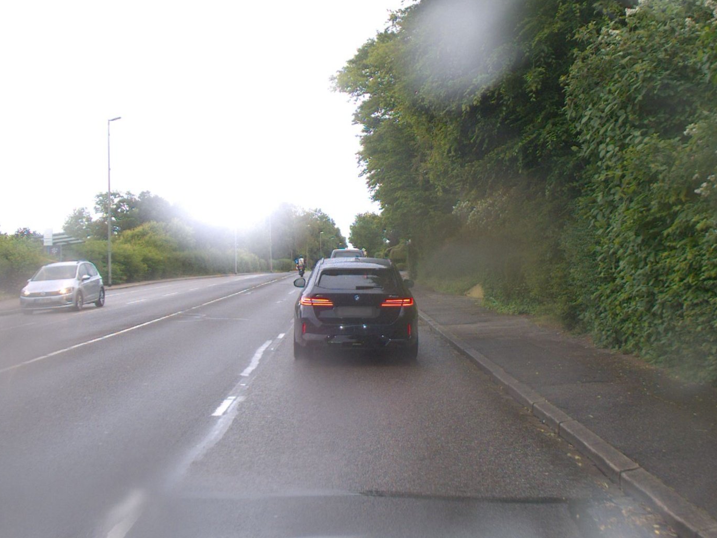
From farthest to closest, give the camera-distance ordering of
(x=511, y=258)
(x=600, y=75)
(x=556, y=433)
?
(x=511, y=258), (x=600, y=75), (x=556, y=433)

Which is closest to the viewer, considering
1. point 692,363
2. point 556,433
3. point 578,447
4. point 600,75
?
point 578,447

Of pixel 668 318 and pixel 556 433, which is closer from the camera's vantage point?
pixel 556 433

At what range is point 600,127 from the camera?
426 inches

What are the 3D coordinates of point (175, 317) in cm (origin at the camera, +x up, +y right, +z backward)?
(-119, -476, -2201)

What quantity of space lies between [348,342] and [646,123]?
15.5ft

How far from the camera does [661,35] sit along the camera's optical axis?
9937 mm

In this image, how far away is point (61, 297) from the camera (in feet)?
88.0

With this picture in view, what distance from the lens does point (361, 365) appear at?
11.8 metres

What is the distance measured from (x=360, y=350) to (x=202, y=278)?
6708 cm

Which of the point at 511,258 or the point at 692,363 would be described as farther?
the point at 511,258

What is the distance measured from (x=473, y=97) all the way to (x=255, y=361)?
500 cm

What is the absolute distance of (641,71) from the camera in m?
9.82

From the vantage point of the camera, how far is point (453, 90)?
13.1m

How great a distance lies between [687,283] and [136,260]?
5393cm

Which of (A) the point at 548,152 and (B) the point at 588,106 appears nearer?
(B) the point at 588,106

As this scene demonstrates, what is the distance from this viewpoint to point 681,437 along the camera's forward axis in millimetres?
6511

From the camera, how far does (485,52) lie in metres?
13.7

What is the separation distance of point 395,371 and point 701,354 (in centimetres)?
412

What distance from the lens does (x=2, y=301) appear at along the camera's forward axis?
111 ft

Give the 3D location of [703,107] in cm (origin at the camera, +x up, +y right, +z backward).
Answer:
(170, 382, -924)

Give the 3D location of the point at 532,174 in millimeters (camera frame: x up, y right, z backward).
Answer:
(1462, 2831, -13656)

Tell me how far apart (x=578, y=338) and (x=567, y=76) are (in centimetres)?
418
